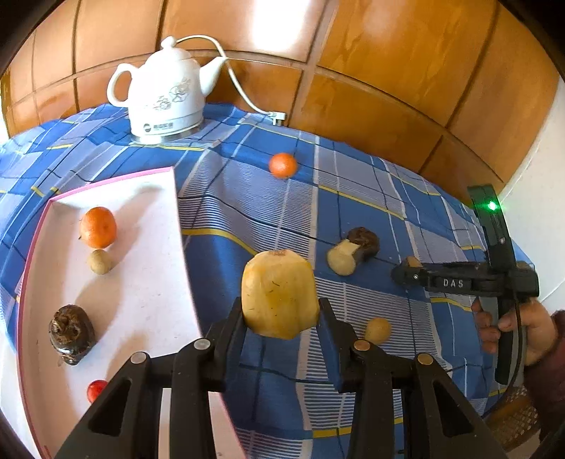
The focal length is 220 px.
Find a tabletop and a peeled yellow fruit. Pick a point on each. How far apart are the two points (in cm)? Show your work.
Tabletop: at (247, 197), depth ≈ 26.0 cm
Peeled yellow fruit: at (278, 293), depth ≈ 9.6 cm
Gap in the image plane ≈ 9.0 cm
Depth gap = 26.0 - 9.6 = 16.4 cm
Distance = √(gap in the image plane² + depth gap²) = √(9.0² + 16.4²) = 18.7 cm
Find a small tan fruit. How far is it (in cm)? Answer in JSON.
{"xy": [99, 261], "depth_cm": 14.1}
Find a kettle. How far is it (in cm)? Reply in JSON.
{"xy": [165, 95], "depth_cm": 24.6}
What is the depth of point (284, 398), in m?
0.130
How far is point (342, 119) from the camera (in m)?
0.438
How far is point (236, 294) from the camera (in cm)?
16.8
